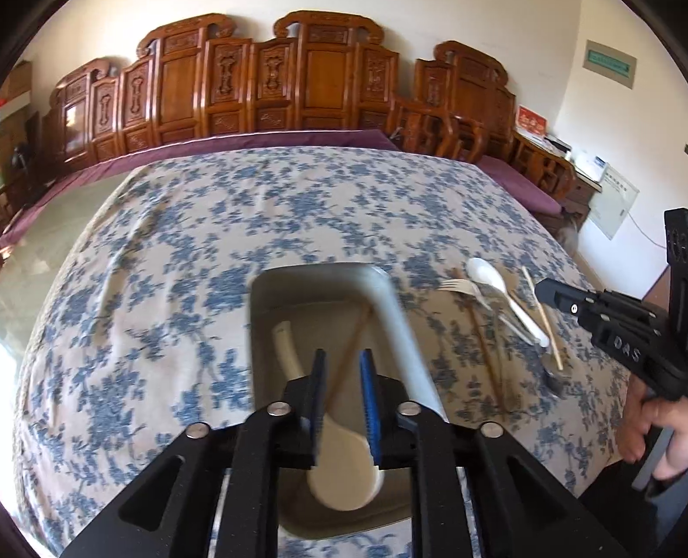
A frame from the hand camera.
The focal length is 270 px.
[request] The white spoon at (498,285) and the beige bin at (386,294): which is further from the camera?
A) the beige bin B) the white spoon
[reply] B) the white spoon
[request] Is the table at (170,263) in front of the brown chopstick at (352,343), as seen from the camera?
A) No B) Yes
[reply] A) No
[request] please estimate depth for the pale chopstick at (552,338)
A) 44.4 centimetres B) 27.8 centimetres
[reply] B) 27.8 centimetres
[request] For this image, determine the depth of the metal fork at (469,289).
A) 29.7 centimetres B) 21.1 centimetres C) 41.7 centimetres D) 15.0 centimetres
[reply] A) 29.7 centimetres
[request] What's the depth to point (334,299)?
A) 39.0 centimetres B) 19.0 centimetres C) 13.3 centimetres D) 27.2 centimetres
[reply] D) 27.2 centimetres
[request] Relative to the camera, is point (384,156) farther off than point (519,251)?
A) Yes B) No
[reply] A) Yes
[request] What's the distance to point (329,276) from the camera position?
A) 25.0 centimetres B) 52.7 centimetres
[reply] A) 25.0 centimetres
